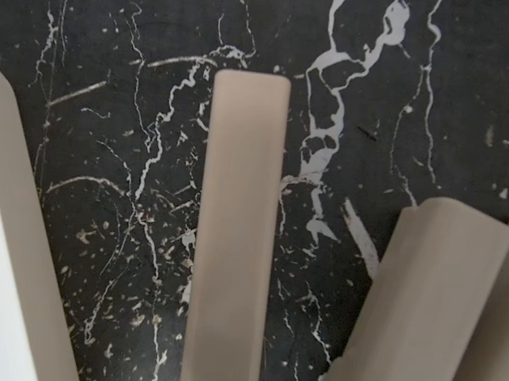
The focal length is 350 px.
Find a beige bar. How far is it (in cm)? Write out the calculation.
Position in the image: (240, 186)
Edges: (192, 280), (268, 288)
Apparent size = √((268 - 192)² + (288 - 280)²) = 76 px
Physical size ≈ 2.6 cm
Distance = focal length × physical size / apparent size = 350 × 2.6 / 76 = 12.0 cm
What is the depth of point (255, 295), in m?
0.119
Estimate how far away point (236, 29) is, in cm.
16.0
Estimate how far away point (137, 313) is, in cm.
15.1
